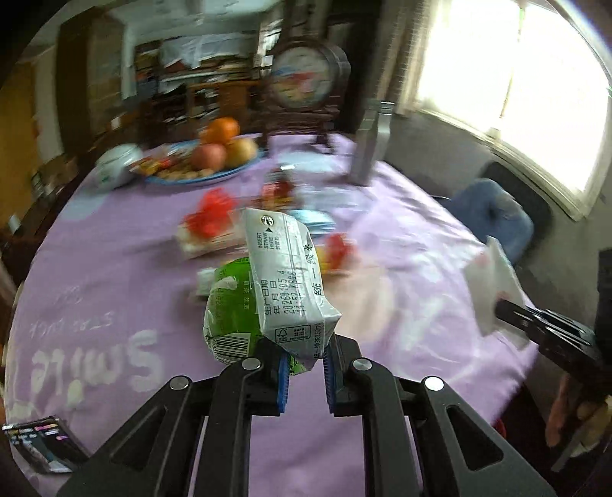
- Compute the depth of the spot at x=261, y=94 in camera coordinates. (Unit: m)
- Approx. 0.496 m
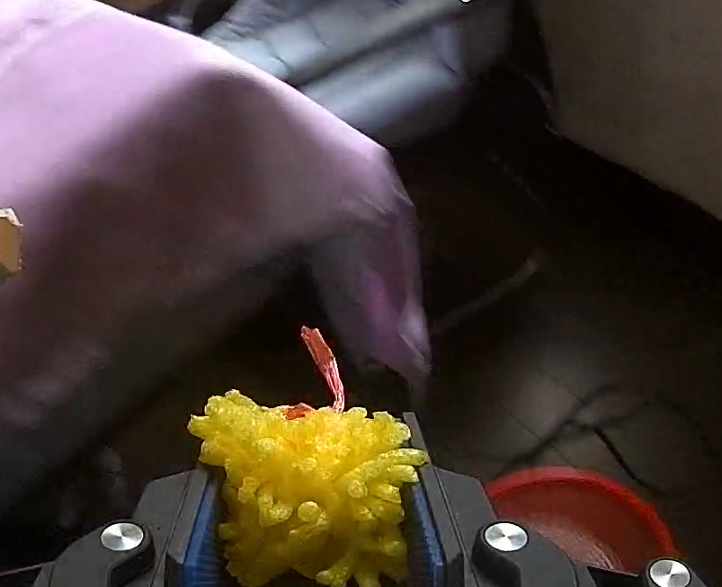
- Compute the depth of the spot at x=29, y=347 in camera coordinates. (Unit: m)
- Approx. 0.186 m
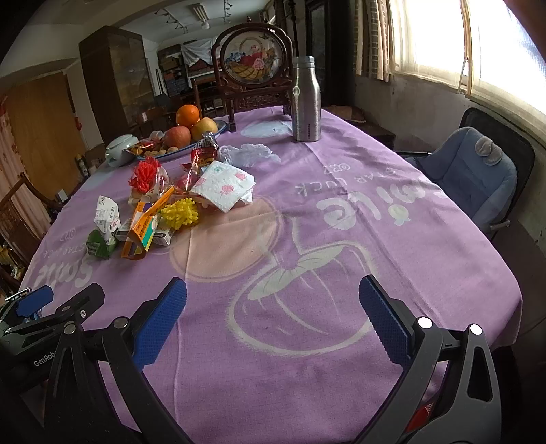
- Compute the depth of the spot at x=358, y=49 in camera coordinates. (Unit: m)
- Approx. 0.895 m
